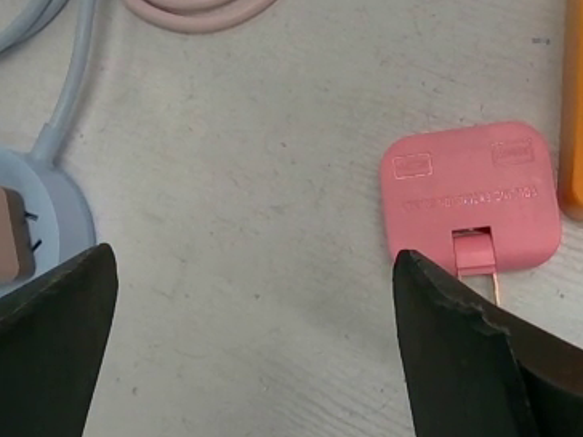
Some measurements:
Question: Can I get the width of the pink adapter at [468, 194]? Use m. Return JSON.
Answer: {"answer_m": 0.063}

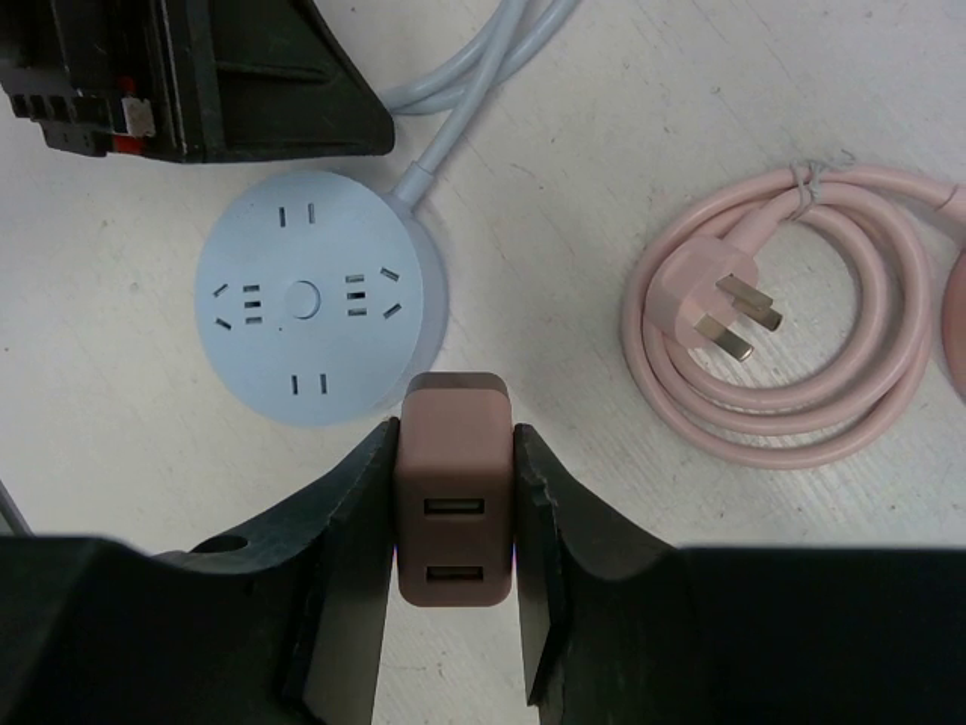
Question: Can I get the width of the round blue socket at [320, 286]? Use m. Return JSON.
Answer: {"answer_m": 0.103}

